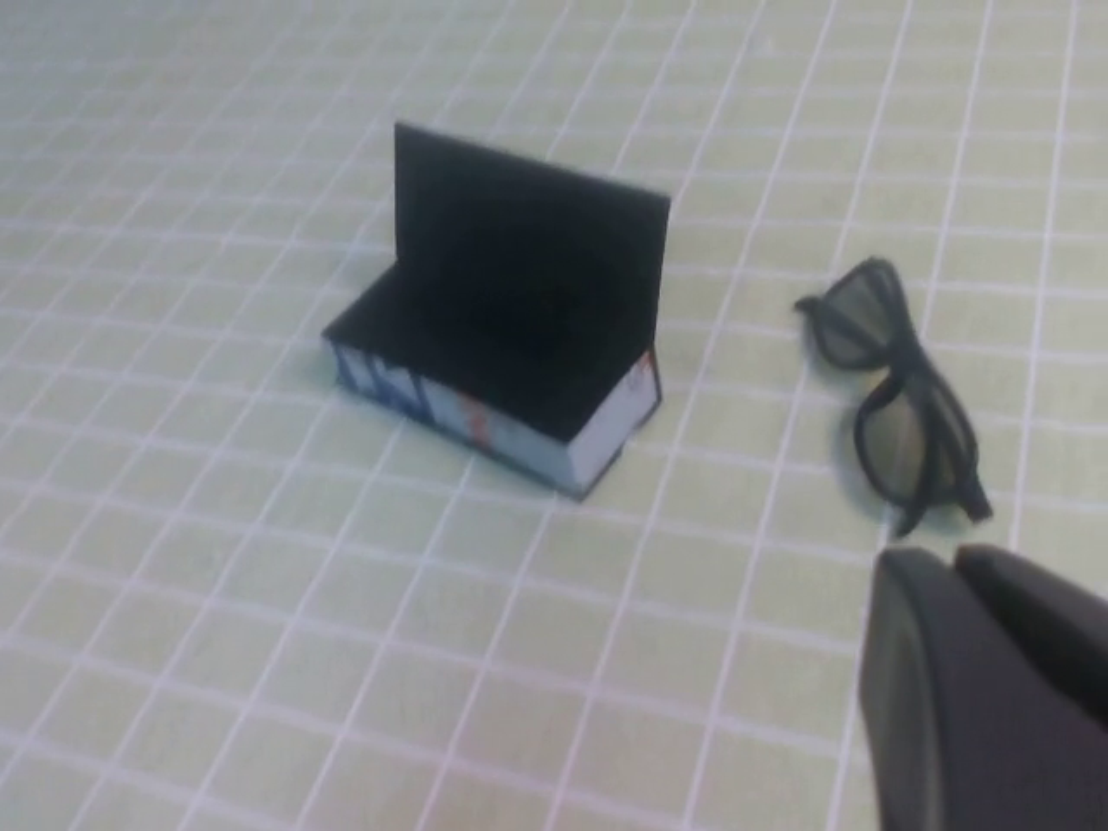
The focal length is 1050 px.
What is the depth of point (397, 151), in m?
0.53
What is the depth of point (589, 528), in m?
0.46
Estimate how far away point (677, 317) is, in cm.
53.7
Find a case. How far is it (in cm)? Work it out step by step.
Pixel: (513, 303)
Edge pixels: (464, 444), (561, 168)
Size in the image = sqrt((561 - 464)^2 + (444 - 168)^2) = 293 px
True size ≈ 13.9 cm
Depth = focal length * true size / size in the image = 1050 * 13.9 / 293 = 49.8 cm
